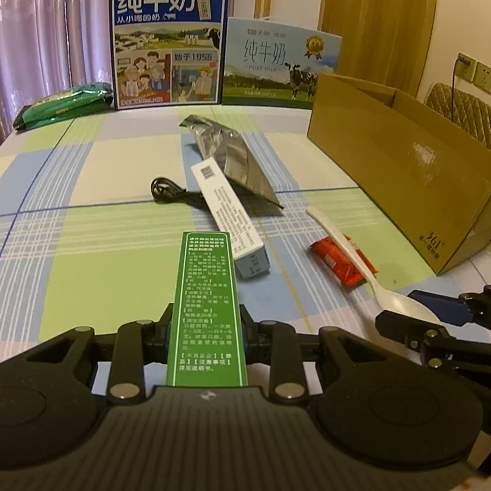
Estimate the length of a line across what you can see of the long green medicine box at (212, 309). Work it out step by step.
Real size ≈ 2.8 cm
Opposite edges: (173, 309), (239, 309)
Apparent size = 239 - 173 = 66 px
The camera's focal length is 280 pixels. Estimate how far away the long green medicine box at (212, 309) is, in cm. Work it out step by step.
Distance = focal length × real size / apparent size = 280 × 2.8 / 66 = 11.9 cm
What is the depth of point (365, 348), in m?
0.077
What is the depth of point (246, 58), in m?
0.491
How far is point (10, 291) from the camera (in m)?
0.216
